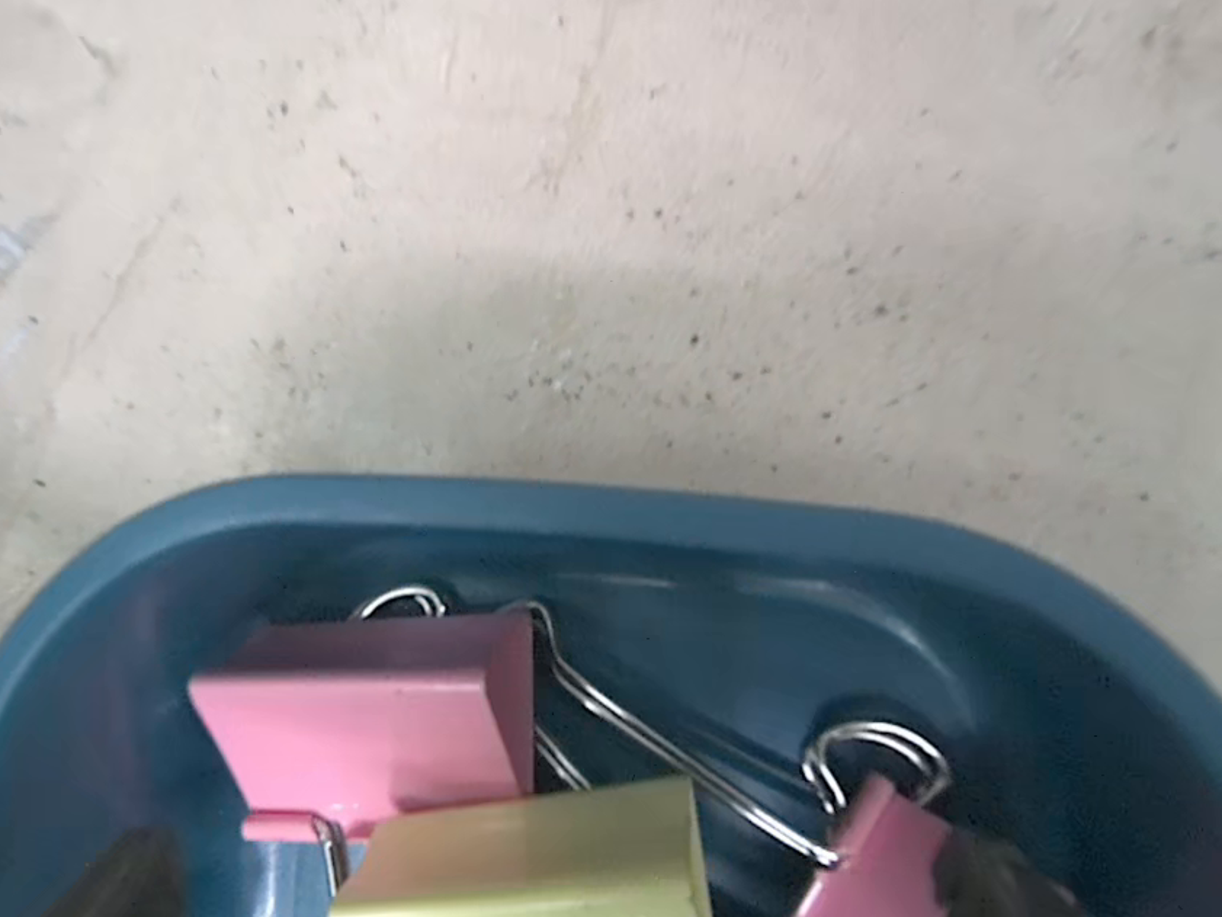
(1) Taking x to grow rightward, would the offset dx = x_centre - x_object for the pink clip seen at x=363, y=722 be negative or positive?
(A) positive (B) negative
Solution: A
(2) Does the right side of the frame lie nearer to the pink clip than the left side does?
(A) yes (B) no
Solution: B
